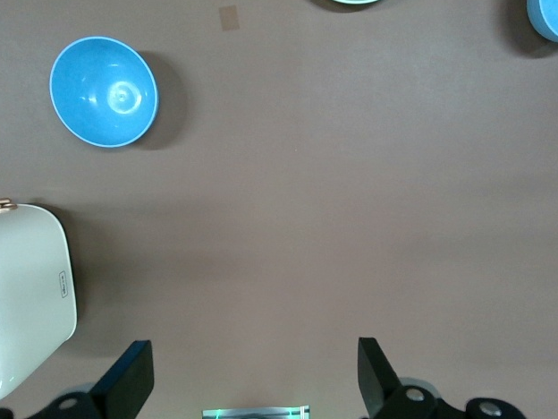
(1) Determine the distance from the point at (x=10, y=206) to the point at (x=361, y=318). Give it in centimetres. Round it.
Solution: roughly 56 cm
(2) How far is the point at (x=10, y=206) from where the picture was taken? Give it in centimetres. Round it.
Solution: roughly 49 cm
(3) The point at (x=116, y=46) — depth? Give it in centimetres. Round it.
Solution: roughly 43 cm
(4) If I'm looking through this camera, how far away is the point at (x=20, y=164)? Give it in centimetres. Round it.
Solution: roughly 51 cm
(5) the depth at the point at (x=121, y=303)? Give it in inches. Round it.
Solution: roughly 22 in
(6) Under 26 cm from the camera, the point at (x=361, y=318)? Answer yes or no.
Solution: no
